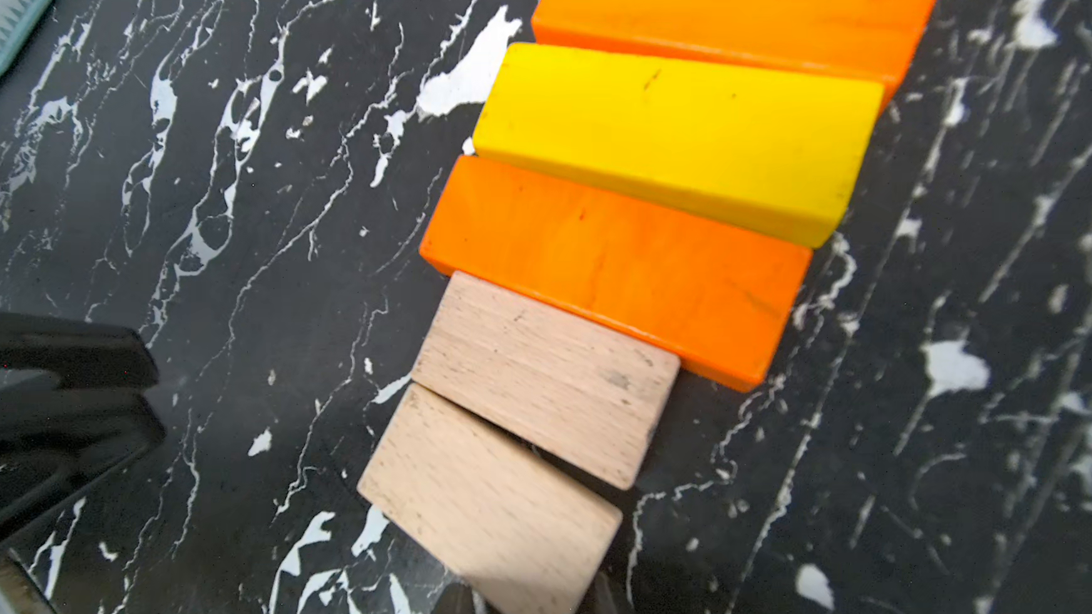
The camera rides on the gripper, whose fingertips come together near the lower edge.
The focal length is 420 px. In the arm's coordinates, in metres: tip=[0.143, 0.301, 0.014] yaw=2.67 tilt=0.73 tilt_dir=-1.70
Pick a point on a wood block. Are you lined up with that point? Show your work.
Wood block: pixel (499, 515)
Where the gripper would land if lowered straight down: (536, 602)
Offset right in the image ≈ -0.004 m
Offset up in the image ≈ 0.019 m
Image right, in the arm's axes = (cos(yaw), sin(yaw)) = (cos(2.67), sin(2.67)) = (-0.891, 0.454)
Image up, in the arm's axes = (-sin(yaw), cos(yaw)) = (-0.454, -0.891)
Move = offset right · image right + offset up · image up = -0.004 · (-0.891, 0.454) + 0.019 · (-0.454, -0.891) = (-0.005, -0.019) m
New position = tip + move = (0.143, 0.301) + (-0.005, -0.019) = (0.138, 0.282) m
Distance to move = √((-0.005)² + (-0.019)²) = 0.01965 m
Lined up (within 0.02 m)? 0.01965 < 0.02, so yes
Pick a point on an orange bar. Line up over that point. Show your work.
Orange bar: pixel (683, 280)
Where the gripper would land if lowered straight down: (536, 602)
Offset right in the image ≈ 0.036 m
Offset up in the image ≈ 0.066 m
Image right, in the arm's axes = (cos(yaw), sin(yaw)) = (cos(2.67), sin(2.67)) = (-0.891, 0.454)
Image up, in the arm's axes = (-sin(yaw), cos(yaw)) = (-0.454, -0.891)
Move = offset right · image right + offset up · image up = 0.036 · (-0.891, 0.454) + 0.066 · (-0.454, -0.891) = (-0.062, -0.042) m
New position = tip + move = (0.143, 0.301) + (-0.062, -0.042) = (0.081, 0.259) m
Distance to move = √((-0.062)² + (-0.042)²) = 0.075 m
Already lined up (within 0.02 m)? 0.075 ≥ 0.02, so no
